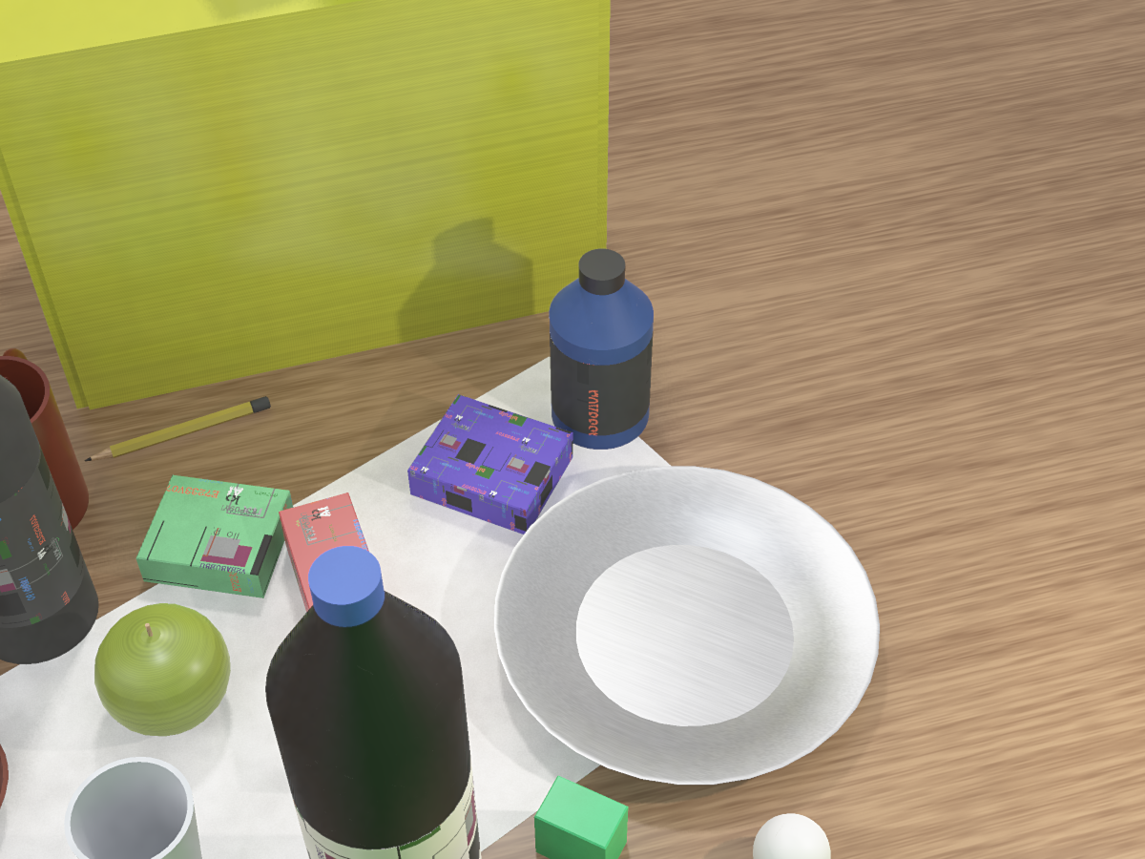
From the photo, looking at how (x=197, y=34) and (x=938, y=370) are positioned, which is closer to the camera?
(x=197, y=34)

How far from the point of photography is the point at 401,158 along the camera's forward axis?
1066mm

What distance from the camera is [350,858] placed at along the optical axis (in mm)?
763

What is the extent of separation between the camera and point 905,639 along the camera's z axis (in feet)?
3.329

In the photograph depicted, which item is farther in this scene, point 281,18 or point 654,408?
point 654,408

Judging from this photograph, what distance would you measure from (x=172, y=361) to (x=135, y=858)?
0.373 m

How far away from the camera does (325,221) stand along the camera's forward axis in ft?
3.562

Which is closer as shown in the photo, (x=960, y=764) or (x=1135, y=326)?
(x=960, y=764)

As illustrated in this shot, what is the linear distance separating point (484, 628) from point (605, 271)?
24.0 centimetres

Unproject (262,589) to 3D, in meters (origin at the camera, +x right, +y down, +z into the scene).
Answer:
(-0.198, 0.102, 1.032)

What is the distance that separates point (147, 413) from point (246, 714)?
0.267 metres

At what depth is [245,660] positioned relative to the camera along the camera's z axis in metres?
1.006

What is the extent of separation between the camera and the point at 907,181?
1308mm

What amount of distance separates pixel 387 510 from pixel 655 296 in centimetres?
27.8

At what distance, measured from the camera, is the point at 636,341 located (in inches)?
41.40

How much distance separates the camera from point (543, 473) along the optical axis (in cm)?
107.0

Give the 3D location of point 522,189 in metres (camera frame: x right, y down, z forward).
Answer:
(-0.035, -0.166, 1.116)
